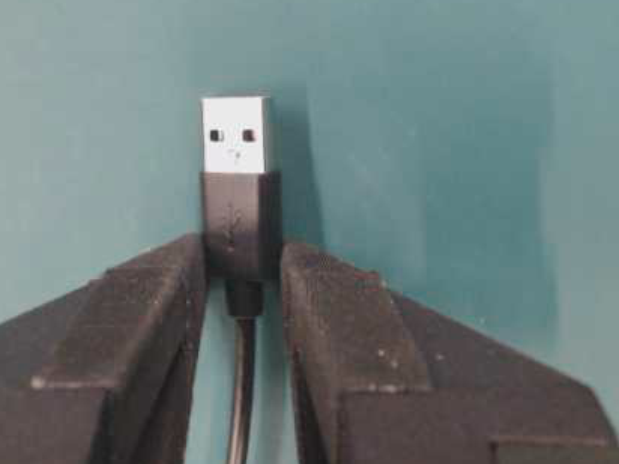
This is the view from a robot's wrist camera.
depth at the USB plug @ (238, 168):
0.177 m
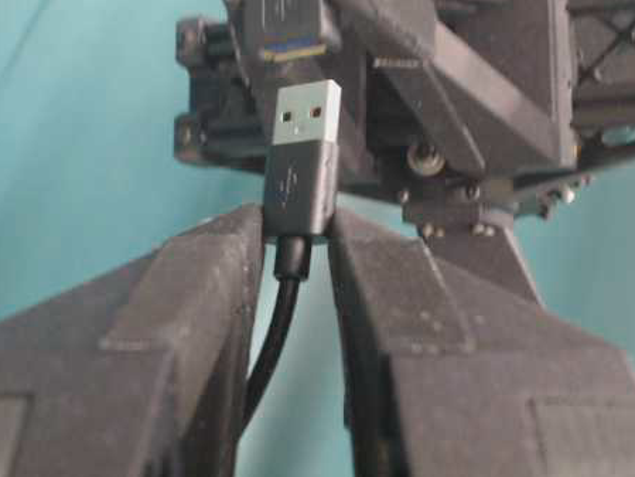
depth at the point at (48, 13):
0.329 m
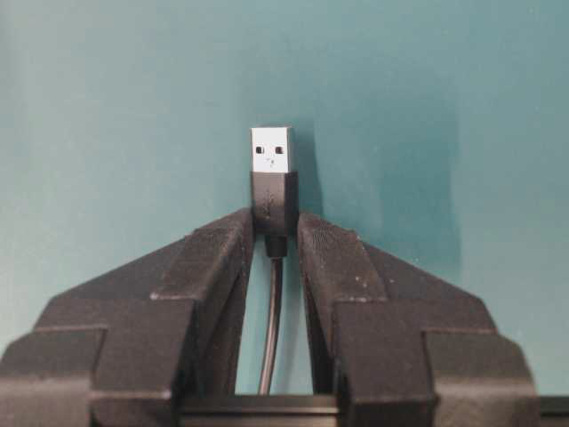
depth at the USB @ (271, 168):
0.174 m
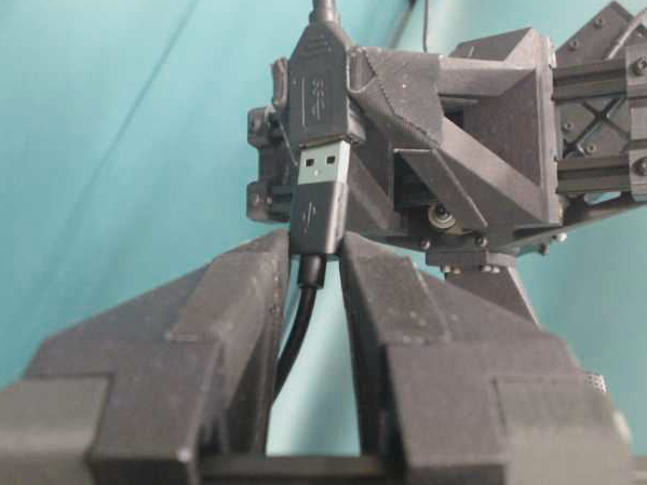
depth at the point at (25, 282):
0.307 m
